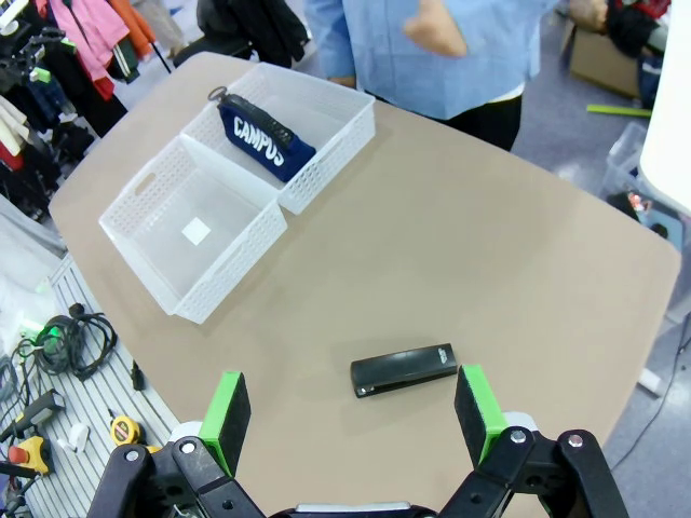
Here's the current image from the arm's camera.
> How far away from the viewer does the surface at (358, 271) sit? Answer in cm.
51.4 cm
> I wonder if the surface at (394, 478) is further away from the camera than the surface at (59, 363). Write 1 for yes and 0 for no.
0
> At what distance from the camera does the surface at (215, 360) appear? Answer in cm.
50.4 cm
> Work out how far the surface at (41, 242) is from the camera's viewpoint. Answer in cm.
188.5 cm
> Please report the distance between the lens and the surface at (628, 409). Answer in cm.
104.9 cm
